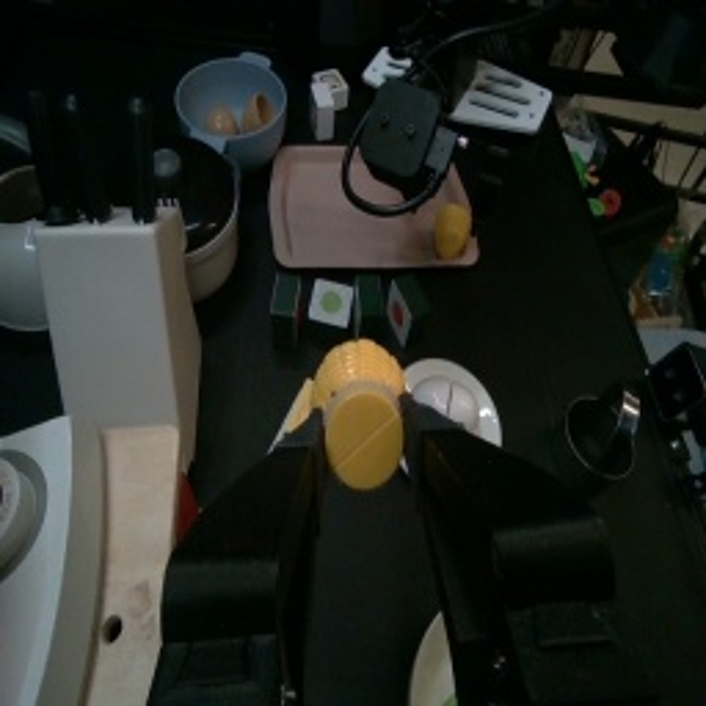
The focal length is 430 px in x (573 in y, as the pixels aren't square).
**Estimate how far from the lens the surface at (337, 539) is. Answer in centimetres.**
33.8

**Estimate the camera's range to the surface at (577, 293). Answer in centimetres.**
48.0

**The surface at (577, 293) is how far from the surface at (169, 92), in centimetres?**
53.5

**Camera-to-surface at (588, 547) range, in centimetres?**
7.3

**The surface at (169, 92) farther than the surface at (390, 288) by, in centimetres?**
13.8

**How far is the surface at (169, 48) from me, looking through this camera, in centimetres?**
59.9

